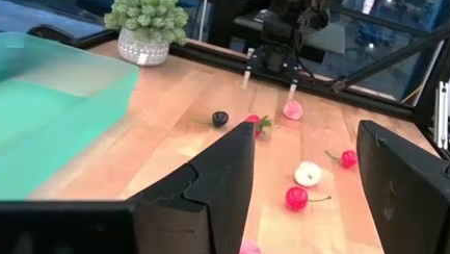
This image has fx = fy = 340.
In this image, is the red strawberry at (263, 123) less than 65 cm from the tips of the fingers?
a) Yes b) No
a)
